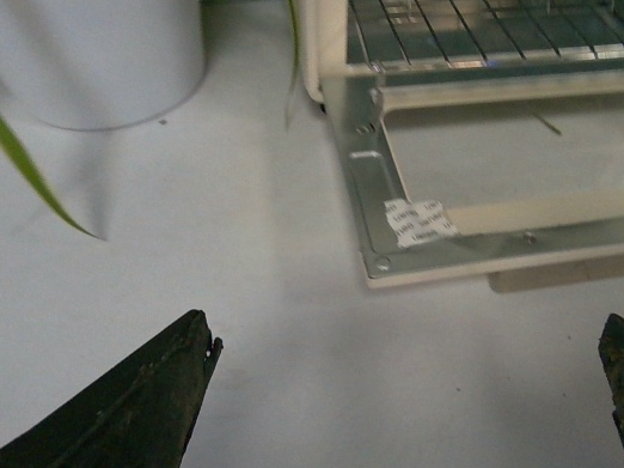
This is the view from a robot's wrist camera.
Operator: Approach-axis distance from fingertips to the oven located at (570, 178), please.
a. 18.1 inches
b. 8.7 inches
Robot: b
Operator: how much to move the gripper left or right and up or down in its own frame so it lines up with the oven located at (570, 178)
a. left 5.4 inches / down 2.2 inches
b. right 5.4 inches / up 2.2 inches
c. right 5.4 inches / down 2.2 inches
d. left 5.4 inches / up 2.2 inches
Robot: c
